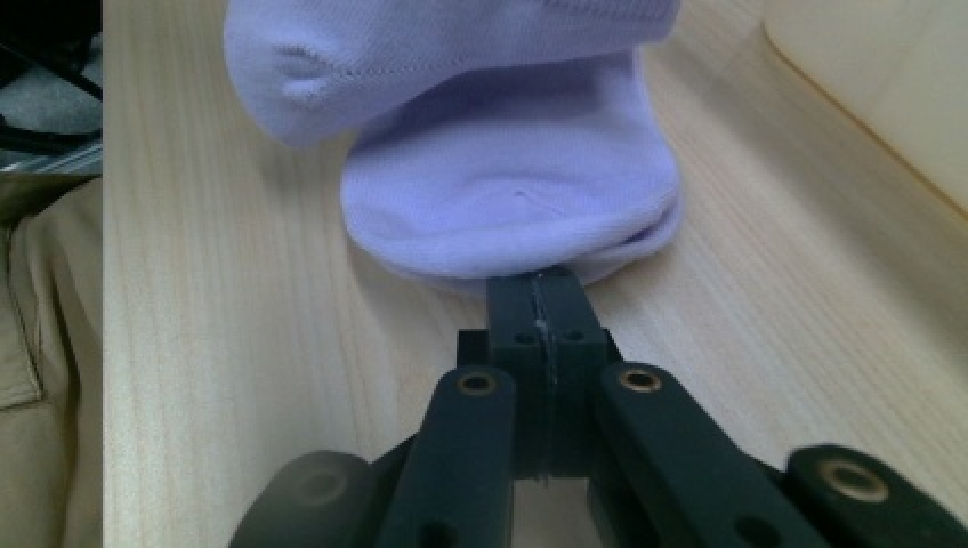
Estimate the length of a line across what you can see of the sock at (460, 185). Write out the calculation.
Real size ≈ 6.9 cm
Edges: (343, 202), (673, 157)
Apparent size = √((673 - 343)² + (202 - 157)²) = 333 px
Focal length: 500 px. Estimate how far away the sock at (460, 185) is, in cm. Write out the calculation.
Depth = focal length × real size / apparent size = 500 × 6.9 / 333 = 10.4 cm
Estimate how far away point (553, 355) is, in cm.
6.8
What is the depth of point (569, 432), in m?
0.068
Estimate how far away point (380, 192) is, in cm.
10.3
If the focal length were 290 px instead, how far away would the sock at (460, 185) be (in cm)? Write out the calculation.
Depth = focal length × real size / apparent size = 290 × 6.9 / 333 = 6.0 cm
